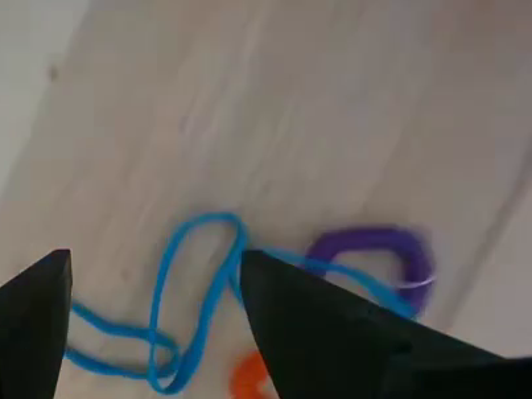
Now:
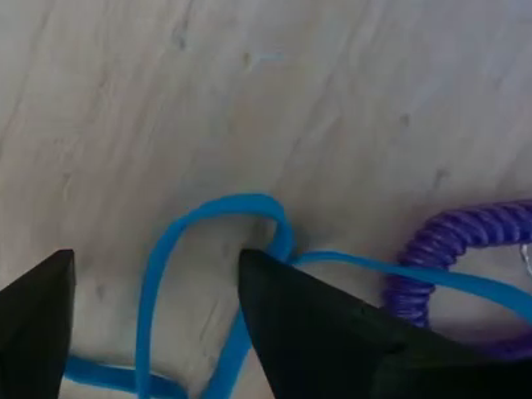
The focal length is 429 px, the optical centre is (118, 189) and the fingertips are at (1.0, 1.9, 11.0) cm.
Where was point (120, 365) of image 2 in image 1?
[138, 326]
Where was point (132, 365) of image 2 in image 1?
[144, 328]
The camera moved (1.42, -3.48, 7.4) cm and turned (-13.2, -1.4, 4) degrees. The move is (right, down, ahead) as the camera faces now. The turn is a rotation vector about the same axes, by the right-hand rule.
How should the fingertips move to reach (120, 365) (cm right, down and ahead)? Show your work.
Same point in image 1: (138, 326)
Lens distortion: small
Without the rotation = (138, 326) rotated by (13.2, 1.4, -4) degrees = (153, 221)
Parallax in y = 221 - 365 = -144 px
Pixels from centre = 221 - 189 = 32 px
Depth = (focal length * move down - pixels from centre * move ahead) / parallax = (429 * (-3.48) - 32 * 7.4) / (-144) = (-1492.92 - 236.8) / (-144) = -1729.72 / (-144) = 12.0 cm
Right of the camera = (x - centre x) * depth / focal length = (120 - 118) * 12.0 / 429 = 0.1 cm
Down from the camera = (y - centre y) * depth / focal length = (365 - 189) * 12.0 / 429 = 4.9 cm
Offset = (right, down, depth) - fingertips = (0.1, 4.9, 12.0) - (1.0, 1.9, 11.0) = (-0.9, 3.0, 1.0) cm
Between the fingers? no
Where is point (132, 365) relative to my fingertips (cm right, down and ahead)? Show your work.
Same point in image 1: (144, 328)
Lens distortion: small
Without the rotation = (144, 328) rotated by (13.2, 1.4, -4) degrees = (159, 223)
Parallax in y = 223 - 365 = -142 px
Pixels from centre = 223 - 189 = 34 px
Depth = (focal length * move down - pixels from centre * move ahead) / parallax = (429 * (-3.48) - 34 * 7.4) / (-142) = (-1492.92 - 251.6) / (-142) = -1744.52 / (-142) = 12.3 cm
Right of the camera = (x - centre x) * depth / focal length = (132 - 118) * 12.3 / 429 = 0.4 cm
Down from the camera = (y - centre y) * depth / focal length = (365 - 189) * 12.3 / 429 = 5.0 cm
Offset = (right, down, depth) - fingertips = (0.4, 5.0, 12.3) - (1.0, 1.9, 11.0) = (-0.6, 3.1, 1.3) cm
Between the fingers? no
